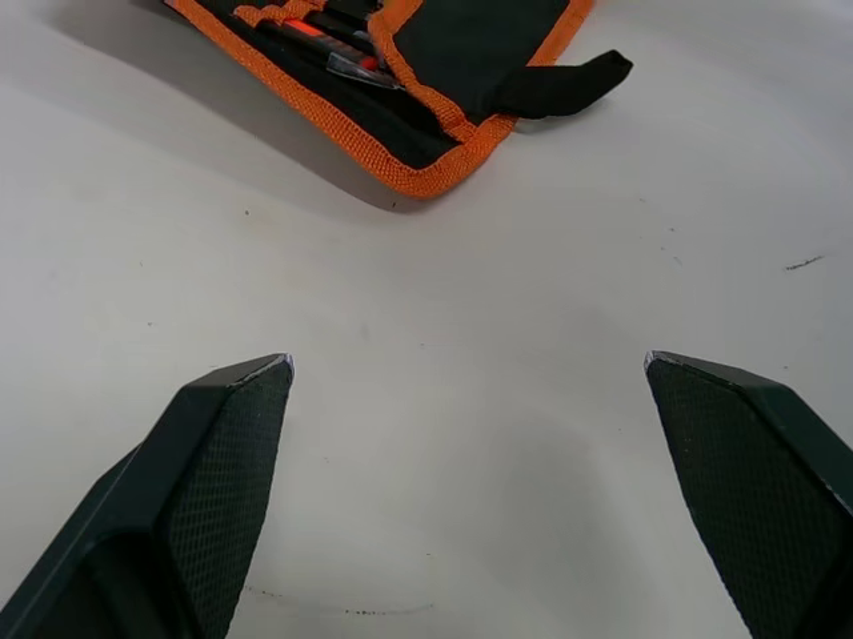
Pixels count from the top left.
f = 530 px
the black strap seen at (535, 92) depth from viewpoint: 181 millimetres.
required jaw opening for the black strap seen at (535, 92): 16 millimetres.
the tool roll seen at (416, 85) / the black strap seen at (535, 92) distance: 41 millimetres.
